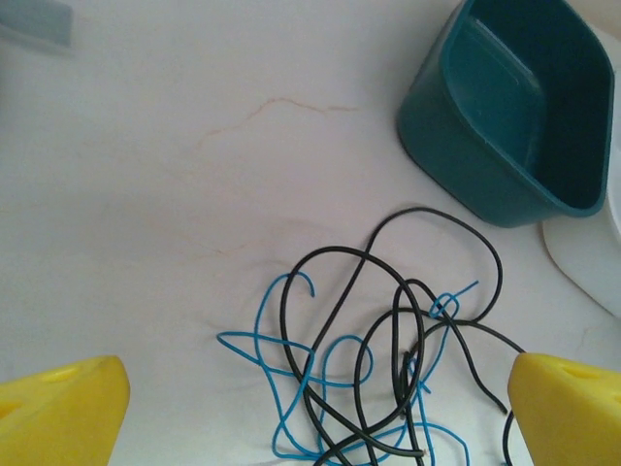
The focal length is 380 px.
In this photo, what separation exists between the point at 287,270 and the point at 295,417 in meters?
0.078

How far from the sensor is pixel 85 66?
0.204 meters

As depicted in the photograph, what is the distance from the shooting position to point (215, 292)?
0.198 meters

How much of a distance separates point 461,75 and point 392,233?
195 millimetres

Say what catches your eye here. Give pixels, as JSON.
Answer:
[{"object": "cables", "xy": [388, 369]}]

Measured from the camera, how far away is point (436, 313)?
23.4 cm

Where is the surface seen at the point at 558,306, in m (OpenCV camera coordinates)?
(0.207, 0.062, 0.316)

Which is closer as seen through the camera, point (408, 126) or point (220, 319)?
point (220, 319)

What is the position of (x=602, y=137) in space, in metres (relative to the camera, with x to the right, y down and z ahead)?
(0.239, -0.078, 0.310)

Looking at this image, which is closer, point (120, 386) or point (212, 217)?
point (120, 386)

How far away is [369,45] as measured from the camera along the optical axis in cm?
31.4

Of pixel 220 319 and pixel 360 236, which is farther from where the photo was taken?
pixel 360 236

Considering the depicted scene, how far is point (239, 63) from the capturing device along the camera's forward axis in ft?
0.821

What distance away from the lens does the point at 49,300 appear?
6.50 inches

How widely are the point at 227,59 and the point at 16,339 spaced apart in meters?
0.193

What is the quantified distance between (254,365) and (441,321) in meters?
0.131

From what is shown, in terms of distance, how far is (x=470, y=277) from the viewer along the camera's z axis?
28.2 centimetres

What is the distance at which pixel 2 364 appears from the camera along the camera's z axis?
0.152 m
